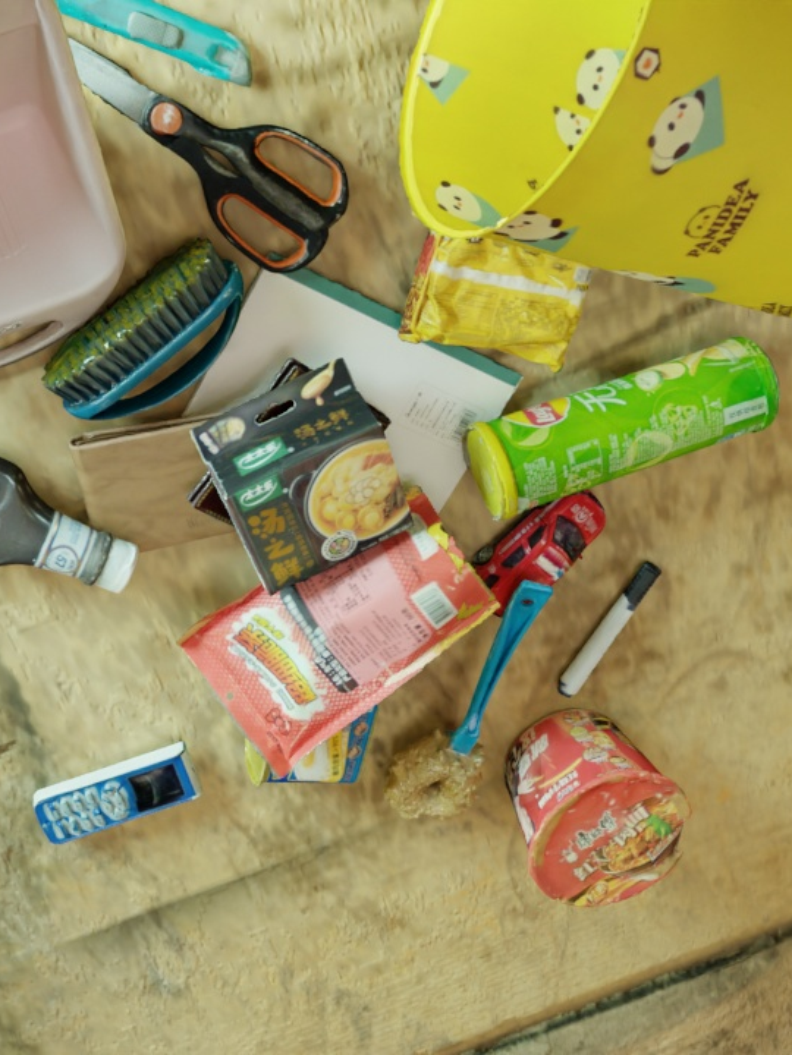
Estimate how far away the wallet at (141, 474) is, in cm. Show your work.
Opposite edges: (70, 447), (208, 417)
True size ≈ 9.7 cm
Size in the image = √((208 − 70)² + (447 − 417)²) = 141 px
Focal length ≈ 1350 px
Depth = focal length × true size ÷ size in the image = 1350 × 9.7 ÷ 141 = 92.9 cm
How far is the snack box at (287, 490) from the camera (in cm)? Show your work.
Opposite edges: (199, 510), (384, 417)
True size ≈ 13.7 cm
Size in the image = √((384 − 199)² + (510 − 417)²) = 207 px
Depth = focal length × true size ÷ size in the image = 1350 × 13.7 ÷ 207 = 89.3 cm
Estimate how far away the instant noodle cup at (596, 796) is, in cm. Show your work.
Opposite edges: (593, 711), (593, 906)
True size ≈ 16.0 cm
Size in the image = 906 − 711 = 195 px
Depth = focal length × true size ÷ size in the image = 1350 × 16.0 ÷ 195 = 110.8 cm
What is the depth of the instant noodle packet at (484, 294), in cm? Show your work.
Opposite edges: (413, 281), (580, 315)
True size ≈ 11.4 cm
Size in the image = √((580 − 413)² + (315 − 281)²) = 170 px
Depth = focal length × true size ÷ size in the image = 1350 × 11.4 ÷ 170 = 90.5 cm
